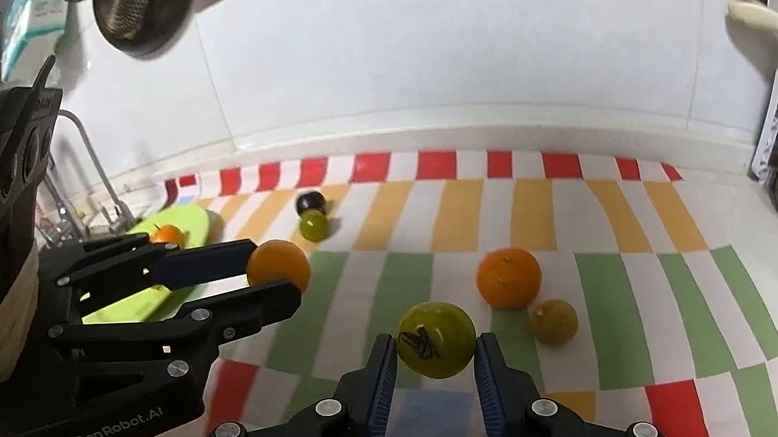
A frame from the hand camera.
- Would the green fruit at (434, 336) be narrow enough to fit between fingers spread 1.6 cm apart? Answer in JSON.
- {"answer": false}
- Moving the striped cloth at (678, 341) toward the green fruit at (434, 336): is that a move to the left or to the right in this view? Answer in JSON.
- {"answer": "left"}
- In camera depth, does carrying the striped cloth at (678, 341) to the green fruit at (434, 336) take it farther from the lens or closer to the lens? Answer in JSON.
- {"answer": "closer"}
